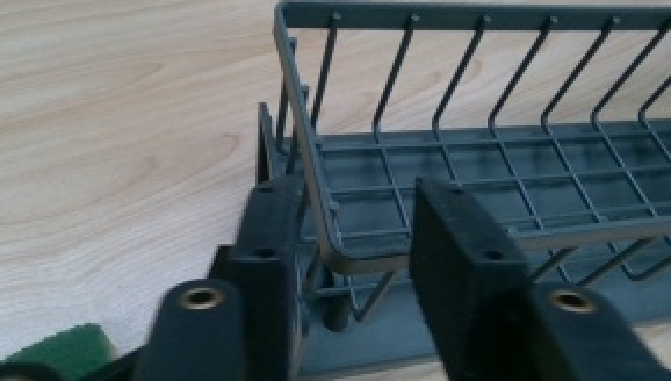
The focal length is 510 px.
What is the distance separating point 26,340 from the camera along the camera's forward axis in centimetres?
18.1

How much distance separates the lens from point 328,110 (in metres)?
0.28

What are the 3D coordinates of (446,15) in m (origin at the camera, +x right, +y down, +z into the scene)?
(0.038, -0.060, 0.174)

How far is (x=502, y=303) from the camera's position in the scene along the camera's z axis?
0.07 metres

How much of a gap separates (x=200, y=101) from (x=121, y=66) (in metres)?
0.05

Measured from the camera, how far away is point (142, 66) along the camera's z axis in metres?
0.27

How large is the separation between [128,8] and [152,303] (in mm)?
189

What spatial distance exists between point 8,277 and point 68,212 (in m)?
0.04

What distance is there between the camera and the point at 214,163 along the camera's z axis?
0.797 feet

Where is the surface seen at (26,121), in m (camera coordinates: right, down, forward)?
(-0.150, -0.033, 0.236)

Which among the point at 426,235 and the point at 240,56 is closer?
the point at 426,235

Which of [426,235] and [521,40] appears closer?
[426,235]

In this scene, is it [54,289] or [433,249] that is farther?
[54,289]

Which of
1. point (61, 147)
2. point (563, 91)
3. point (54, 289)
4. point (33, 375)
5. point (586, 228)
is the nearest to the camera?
point (33, 375)

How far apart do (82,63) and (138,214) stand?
0.10 meters

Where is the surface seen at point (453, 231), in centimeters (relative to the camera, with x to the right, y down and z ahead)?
(1.9, 0.7, 8.3)

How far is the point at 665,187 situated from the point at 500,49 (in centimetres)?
13.9

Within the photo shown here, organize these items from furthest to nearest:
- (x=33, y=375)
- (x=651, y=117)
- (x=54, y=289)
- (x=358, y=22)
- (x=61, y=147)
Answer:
1. (x=651, y=117)
2. (x=61, y=147)
3. (x=54, y=289)
4. (x=358, y=22)
5. (x=33, y=375)

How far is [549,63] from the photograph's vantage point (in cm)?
34.0

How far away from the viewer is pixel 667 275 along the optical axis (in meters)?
0.24

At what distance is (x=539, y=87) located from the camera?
0.33 metres

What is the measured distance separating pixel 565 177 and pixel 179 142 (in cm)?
18.2

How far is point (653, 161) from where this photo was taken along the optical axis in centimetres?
25.0
